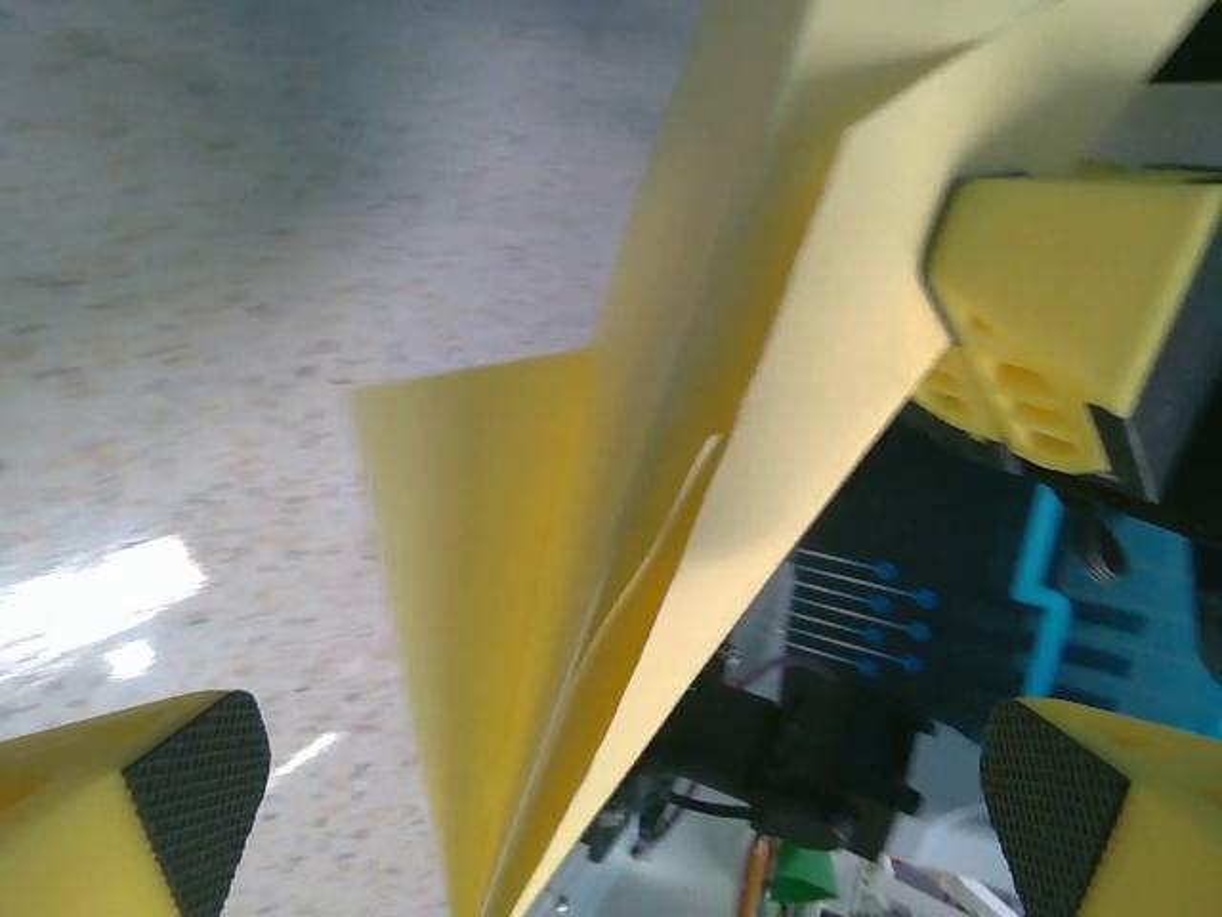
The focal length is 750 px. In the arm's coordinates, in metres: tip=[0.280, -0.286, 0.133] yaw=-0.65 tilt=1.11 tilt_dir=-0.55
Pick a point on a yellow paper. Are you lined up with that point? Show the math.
Yellow paper: at (760, 249)
Going straight down, the gripper lands at: (72, 526)
Gap right in the image ≈ 0.028 m
Gap up in the image ≈ 0.055 m
Image right, in the arm's axes = (cos(yaw), sin(yaw)) = (cos(-0.65), sin(-0.65)) = (0.796, -0.605)
Image up, in the arm's axes = (-sin(yaw), cos(yaw)) = (0.605, 0.796)
Move = gap right · image right + gap up · image up = 0.028 · (0.796, -0.605) + 0.055 · (0.605, 0.796) = (0.056, 0.027) m
Goal = tip + move = (0.280, -0.286) + (0.056, 0.027) = (0.336, -0.259) m
Distance to move = √(0.056² + 0.027²) = 0.062 m
Lined up (within 0.02 m)? 0.062 ≥ 0.02, so no
